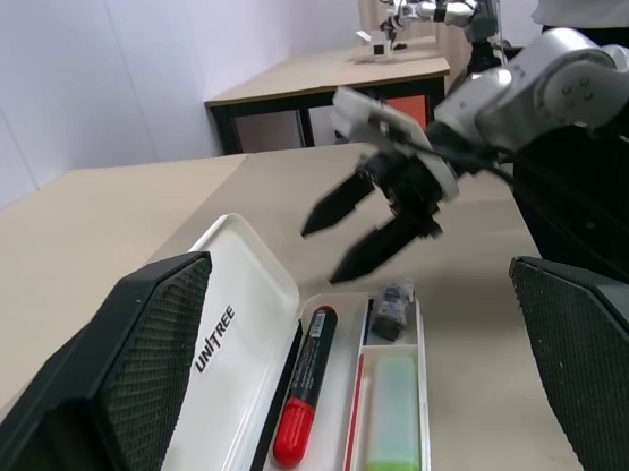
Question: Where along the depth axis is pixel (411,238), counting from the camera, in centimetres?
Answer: 30.6

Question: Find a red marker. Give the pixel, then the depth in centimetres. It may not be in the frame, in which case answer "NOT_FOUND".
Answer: (305,382), 25.4 centimeters

